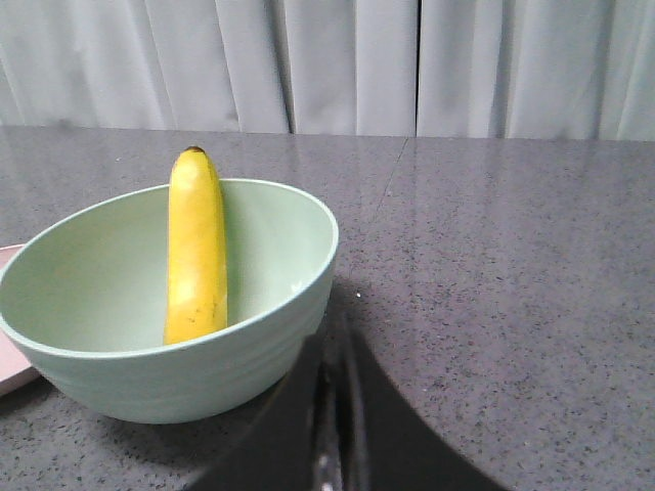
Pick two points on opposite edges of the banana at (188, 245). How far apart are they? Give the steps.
True span ≈ 4.0 cm
Endpoints: (168, 245), (226, 245)
Apparent span = 226 - 168 = 58 px
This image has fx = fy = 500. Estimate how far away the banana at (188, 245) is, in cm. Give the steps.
Distance from the camera = focal length × true span / apparent span = 500 × 4.0 / 58 = 34.5 cm
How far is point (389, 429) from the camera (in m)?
0.075
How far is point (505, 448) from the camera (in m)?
0.277
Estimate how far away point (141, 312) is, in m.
0.373
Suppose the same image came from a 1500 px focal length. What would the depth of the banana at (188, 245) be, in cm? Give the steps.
Distance from the camera = focal length × true span / apparent span = 1500 × 4.0 / 58 = 103.4 cm
